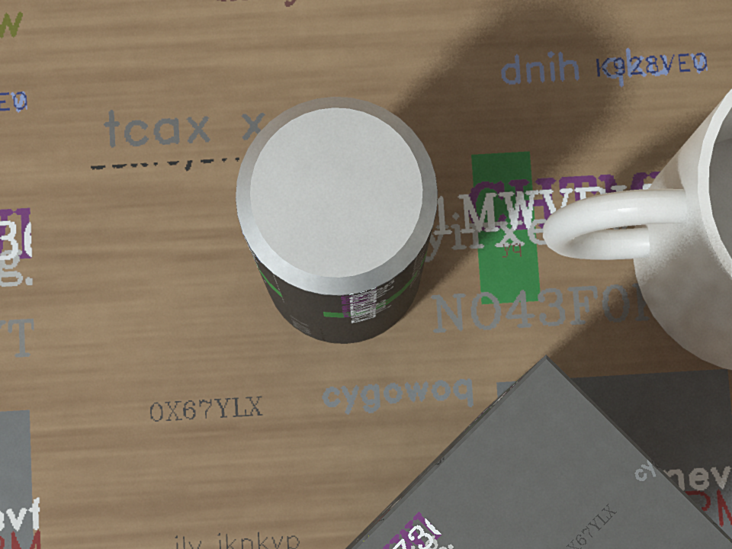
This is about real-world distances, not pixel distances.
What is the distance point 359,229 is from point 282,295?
0.052 meters

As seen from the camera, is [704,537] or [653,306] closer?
[704,537]

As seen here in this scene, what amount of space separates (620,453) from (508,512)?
0.090ft

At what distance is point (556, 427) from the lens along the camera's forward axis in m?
0.365

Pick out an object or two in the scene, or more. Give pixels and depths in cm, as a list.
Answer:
- mug [675, 251]: 50.2 cm

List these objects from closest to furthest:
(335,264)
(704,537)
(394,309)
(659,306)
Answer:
(704,537), (335,264), (394,309), (659,306)

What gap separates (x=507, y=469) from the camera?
1.194ft

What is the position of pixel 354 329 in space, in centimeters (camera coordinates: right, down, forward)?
(-0.3, 1.7, 52.1)

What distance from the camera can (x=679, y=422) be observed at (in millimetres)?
563

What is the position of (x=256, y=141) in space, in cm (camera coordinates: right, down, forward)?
(-2.9, -3.5, 44.3)

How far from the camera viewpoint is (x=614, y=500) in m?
0.363

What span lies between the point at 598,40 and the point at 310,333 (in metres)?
0.144

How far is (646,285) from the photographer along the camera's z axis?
0.557 m

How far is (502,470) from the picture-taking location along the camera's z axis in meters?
0.364

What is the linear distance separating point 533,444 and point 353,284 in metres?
0.089

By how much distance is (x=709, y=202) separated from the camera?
459mm

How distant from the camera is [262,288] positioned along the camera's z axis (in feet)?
1.869

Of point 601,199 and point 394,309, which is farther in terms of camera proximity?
point 394,309
